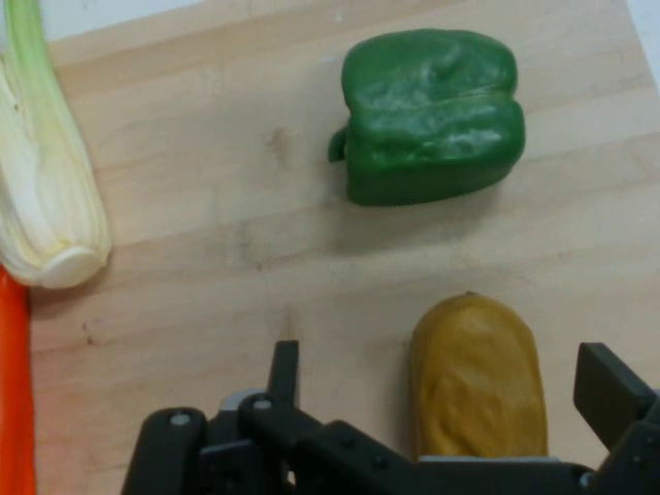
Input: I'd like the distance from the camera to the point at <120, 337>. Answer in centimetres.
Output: Close to 33.4 cm.
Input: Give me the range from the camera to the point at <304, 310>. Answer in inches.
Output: Close to 12.6 in.
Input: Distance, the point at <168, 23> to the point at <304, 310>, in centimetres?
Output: Around 19.8 cm, point to point.
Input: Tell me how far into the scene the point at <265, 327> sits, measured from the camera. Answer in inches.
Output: Looks like 12.6 in.
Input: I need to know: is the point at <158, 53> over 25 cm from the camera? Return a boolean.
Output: true
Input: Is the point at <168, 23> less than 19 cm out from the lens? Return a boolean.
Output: false
